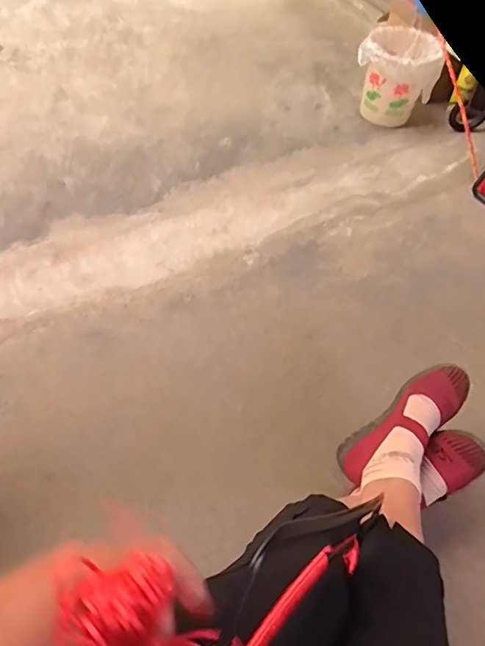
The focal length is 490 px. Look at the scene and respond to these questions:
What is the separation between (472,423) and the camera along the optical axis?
89.1 centimetres

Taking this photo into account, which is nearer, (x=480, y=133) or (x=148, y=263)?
(x=148, y=263)

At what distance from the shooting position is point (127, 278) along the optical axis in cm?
111.0

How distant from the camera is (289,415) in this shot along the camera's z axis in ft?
3.052

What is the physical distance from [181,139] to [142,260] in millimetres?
531

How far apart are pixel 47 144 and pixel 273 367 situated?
97.7 cm

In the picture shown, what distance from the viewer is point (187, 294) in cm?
109.4

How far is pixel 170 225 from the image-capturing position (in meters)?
1.263

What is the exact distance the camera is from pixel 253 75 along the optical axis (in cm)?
166.8

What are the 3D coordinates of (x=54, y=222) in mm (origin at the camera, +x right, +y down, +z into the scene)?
(-479, -256, 1251)

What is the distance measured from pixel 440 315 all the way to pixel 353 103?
0.914 metres

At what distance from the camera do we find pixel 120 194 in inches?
52.82

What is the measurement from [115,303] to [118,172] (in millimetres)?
495

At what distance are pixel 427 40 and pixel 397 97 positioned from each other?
0.215m

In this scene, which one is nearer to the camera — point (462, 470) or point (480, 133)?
point (462, 470)

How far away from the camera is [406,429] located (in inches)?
28.17

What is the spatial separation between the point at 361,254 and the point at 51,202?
2.690 feet

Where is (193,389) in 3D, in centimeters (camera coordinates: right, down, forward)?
(-9.5, 12.9, 95.0)

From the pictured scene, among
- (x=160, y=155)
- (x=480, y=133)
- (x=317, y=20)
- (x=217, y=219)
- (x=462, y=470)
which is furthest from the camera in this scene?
(x=317, y=20)

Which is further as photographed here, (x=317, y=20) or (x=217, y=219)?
(x=317, y=20)

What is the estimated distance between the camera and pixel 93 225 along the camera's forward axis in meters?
1.243

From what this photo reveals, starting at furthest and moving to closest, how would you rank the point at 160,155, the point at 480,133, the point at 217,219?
the point at 480,133, the point at 160,155, the point at 217,219

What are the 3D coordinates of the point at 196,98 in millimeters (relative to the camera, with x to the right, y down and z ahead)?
(-153, -747, 1631)
